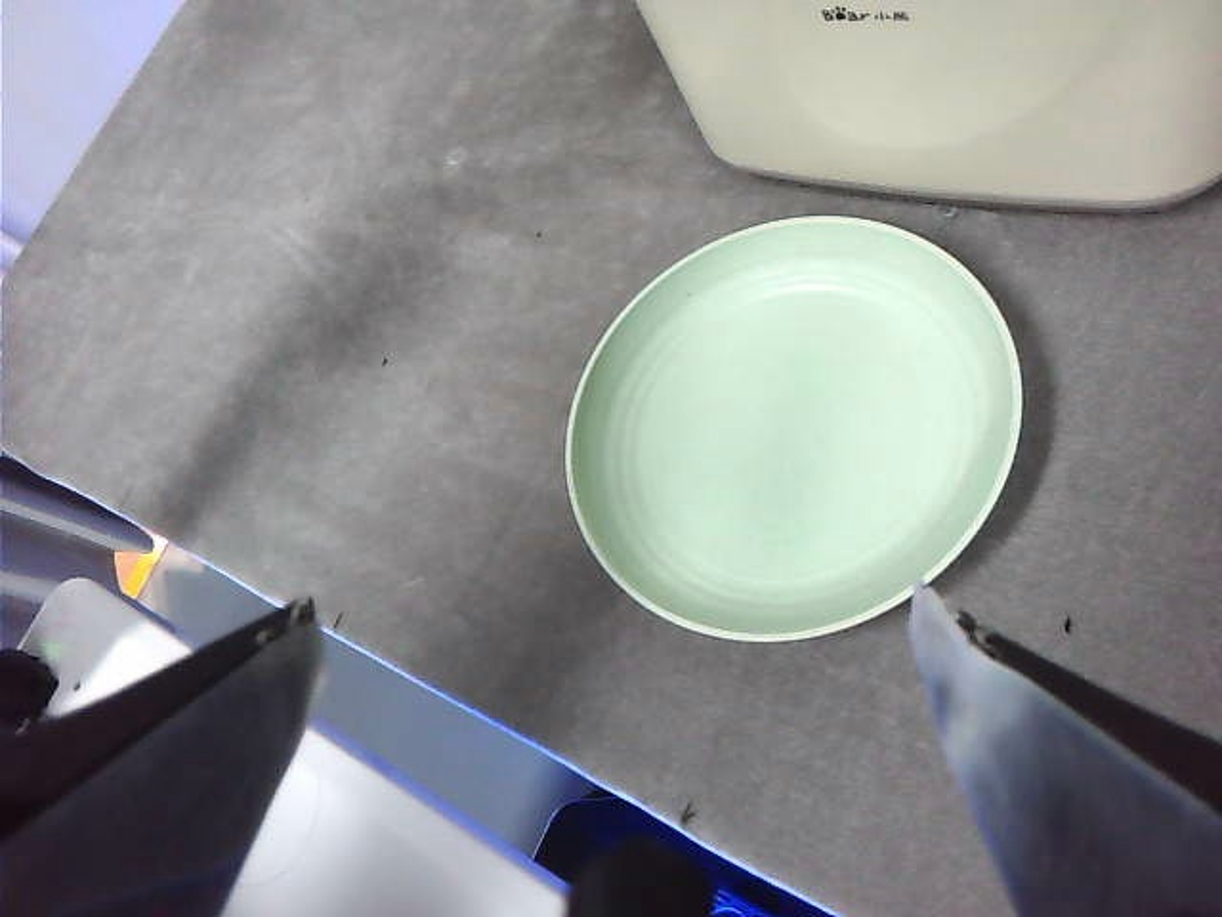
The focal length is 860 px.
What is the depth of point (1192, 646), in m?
0.297
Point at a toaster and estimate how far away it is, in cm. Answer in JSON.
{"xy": [955, 96], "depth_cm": 32.3}
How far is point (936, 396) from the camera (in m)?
0.362
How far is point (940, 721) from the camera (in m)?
0.125
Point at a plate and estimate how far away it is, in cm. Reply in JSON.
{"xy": [793, 425], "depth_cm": 38.3}
